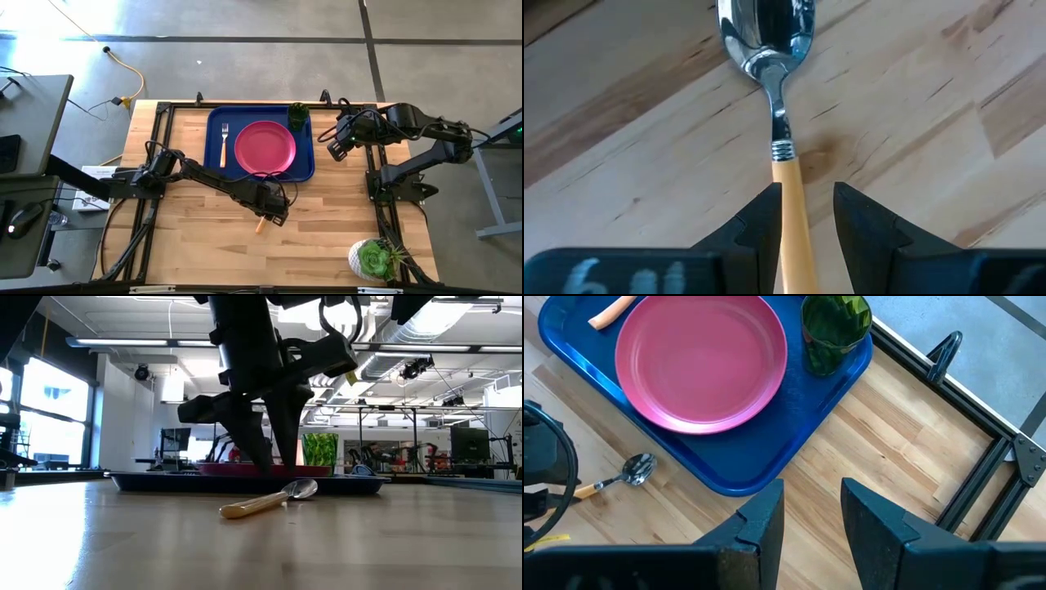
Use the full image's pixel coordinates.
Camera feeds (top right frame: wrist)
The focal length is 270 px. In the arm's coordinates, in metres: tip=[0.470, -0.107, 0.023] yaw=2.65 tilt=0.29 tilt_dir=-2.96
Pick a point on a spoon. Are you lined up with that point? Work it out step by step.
Spoon: pixel (784, 155)
Spot straight below the gripper: (797, 180)
Gap right in the image ≈ -0.007 m
Gap up in the image ≈ 0.013 m
Image right, in the arm's axes = (cos(yaw), sin(yaw)) = (cos(2.65), sin(2.65)) = (-0.882, 0.472)
Image up, in the arm's axes = (-sin(yaw), cos(yaw)) = (-0.472, -0.882)
Move = gap right · image right + gap up · image up = -0.007 · (-0.882, 0.472) + 0.013 · (-0.472, -0.882) = (0.000, -0.015) m
New position = tip + move = (0.470, -0.107) + (0.000, -0.015) = (0.470, -0.122) m
Distance to move = √(0.000² + (-0.015)²) = 0.015 m
Lined up (within 0.02 m)? 0.015 < 0.02, so yes
